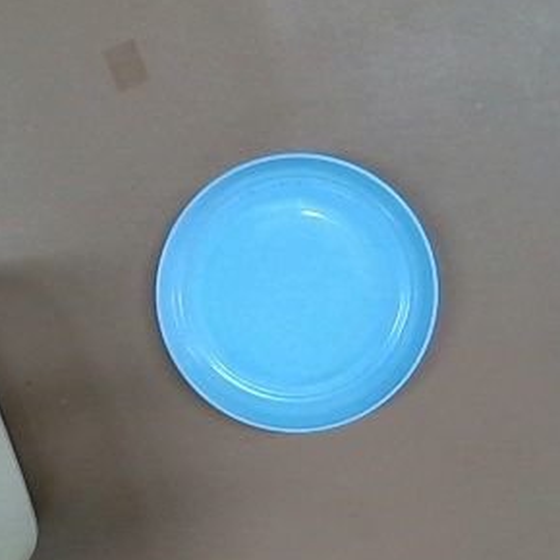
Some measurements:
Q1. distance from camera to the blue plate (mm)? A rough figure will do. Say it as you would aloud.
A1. Five hundred forty millimetres

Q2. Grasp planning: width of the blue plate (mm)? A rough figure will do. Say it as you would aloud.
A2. One hundred ninety-nine millimetres

